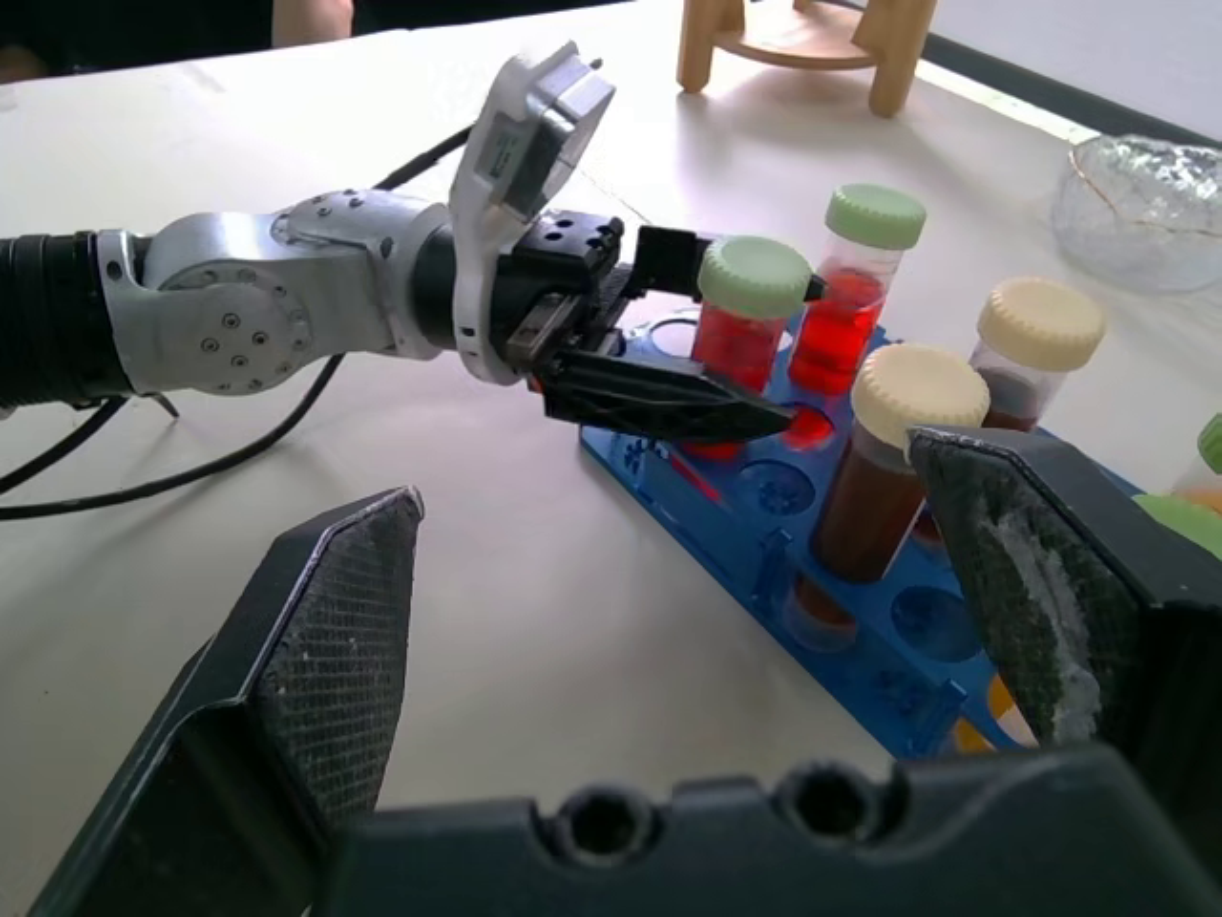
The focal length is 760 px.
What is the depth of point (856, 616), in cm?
22.2
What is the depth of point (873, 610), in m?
0.221
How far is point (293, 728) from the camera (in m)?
0.064
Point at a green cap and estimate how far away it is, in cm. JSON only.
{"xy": [867, 214], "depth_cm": 24.4}
